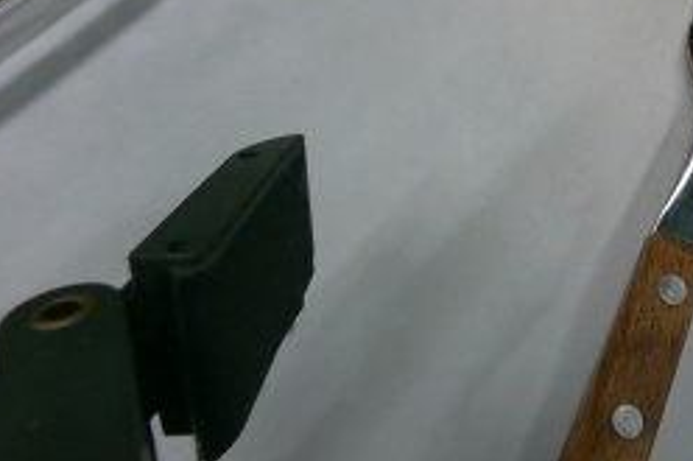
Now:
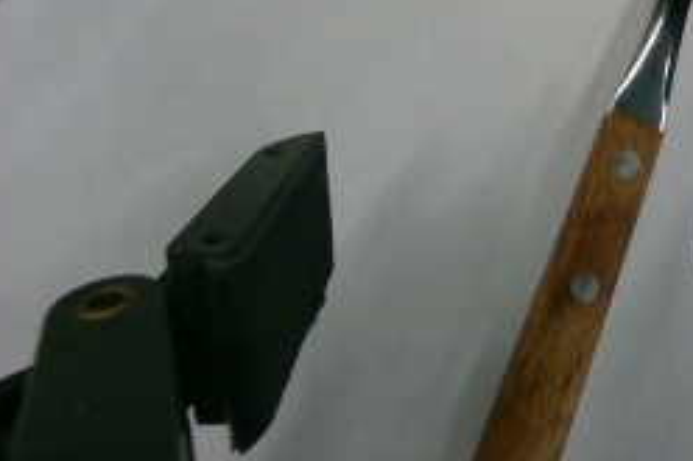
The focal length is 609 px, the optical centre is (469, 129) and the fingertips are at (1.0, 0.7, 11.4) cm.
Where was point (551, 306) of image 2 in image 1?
[591, 441]
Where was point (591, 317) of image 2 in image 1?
[634, 456]
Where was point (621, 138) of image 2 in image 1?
[666, 261]
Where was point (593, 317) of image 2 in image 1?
[637, 456]
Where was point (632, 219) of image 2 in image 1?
[678, 348]
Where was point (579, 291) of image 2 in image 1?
[623, 425]
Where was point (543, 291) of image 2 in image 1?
[583, 423]
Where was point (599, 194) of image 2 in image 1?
[643, 319]
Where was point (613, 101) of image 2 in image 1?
[657, 222]
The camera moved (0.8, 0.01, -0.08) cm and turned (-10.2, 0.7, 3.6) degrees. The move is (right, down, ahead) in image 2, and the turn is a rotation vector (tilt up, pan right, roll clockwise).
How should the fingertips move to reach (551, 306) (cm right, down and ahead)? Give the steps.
In image 1: (591, 441)
Lens distortion: small
Without the rotation = (591, 441) rotated by (10.2, -0.7, -3.6) degrees = (590, 307)
Disparity in x = 590 - 551 = 39 px
Pixels from centre = 590 - 469 = 121 px
Depth = (focal length × move right - pixels from centre × move ahead) / disparity = (609 × 0.8 - 121 × (-0.08)) / 39 = (487.2 - (-9.68)) / 39 = 496.88 / 39 = 12.7 cm
Right of the camera = (x - centre x) × depth / focal length = (551 - 469) × 12.7 / 609 = 1.7 cm
Down from the camera = (y - centre y) × depth / focal length = (306 - 129) × 12.7 / 609 = 3.7 cm
Offset = (right, down, depth) - fingertips = (1.7, 3.7, 12.7) - (1.0, 0.7, 11.4) = (0.7, 3.0, 1.3) cm
Would closing now pinch that exact spot? no
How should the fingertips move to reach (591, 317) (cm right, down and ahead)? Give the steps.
In image 1: (634, 456)
Lens distortion: small
Without the rotation = (634, 456) rotated by (10.2, -0.7, -3.6) degrees = (630, 317)
Disparity in x = 630 - 591 = 39 px
Pixels from centre = 630 - 469 = 161 px
Depth = (focal length × move right - pixels from centre × move ahead) / disparity = (609 × 0.8 - 161 × (-0.08)) / 39 = (487.2 - (-12.88)) / 39 = 500.08 / 39 = 12.8 cm
Right of the camera = (x - centre x) × depth / focal length = (591 - 469) × 12.8 / 609 = 2.6 cm
Down from the camera = (y - centre y) × depth / focal length = (317 - 129) × 12.8 / 609 = 4.0 cm
Offset = (right, down, depth) - fingertips = (2.6, 4.0, 12.8) - (1.0, 0.7, 11.4) = (1.6, 3.3, 1.4) cm
Would closing now pinch that exact spot? no
